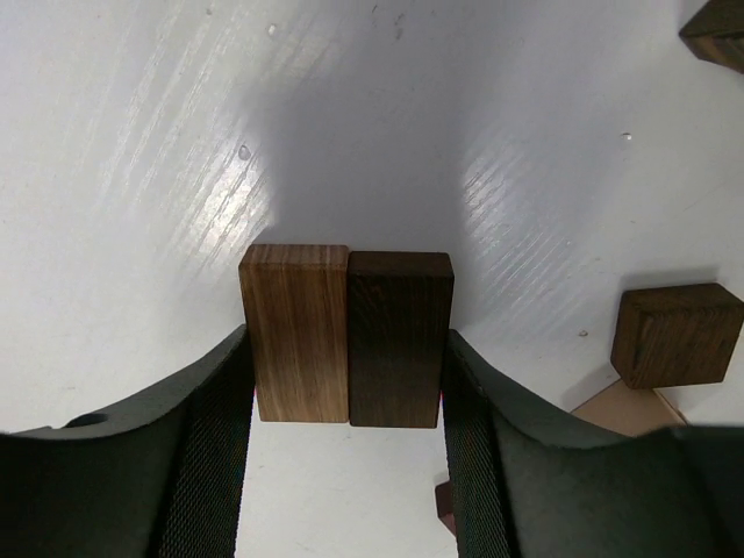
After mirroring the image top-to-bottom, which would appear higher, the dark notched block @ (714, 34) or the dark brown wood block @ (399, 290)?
the dark brown wood block

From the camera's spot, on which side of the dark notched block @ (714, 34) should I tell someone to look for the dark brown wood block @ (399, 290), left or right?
left

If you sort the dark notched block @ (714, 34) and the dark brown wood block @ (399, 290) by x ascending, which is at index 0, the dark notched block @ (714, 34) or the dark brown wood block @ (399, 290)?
the dark brown wood block

